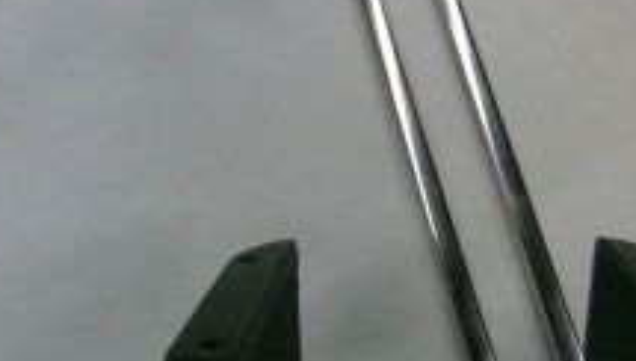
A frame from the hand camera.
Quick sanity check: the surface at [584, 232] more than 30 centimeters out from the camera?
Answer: No.
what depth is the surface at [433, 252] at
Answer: About 13.7 centimeters.
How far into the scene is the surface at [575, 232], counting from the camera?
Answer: About 13.7 centimeters.
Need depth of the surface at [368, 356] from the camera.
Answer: About 13.4 centimeters.
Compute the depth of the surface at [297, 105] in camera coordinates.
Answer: About 14.3 centimeters.
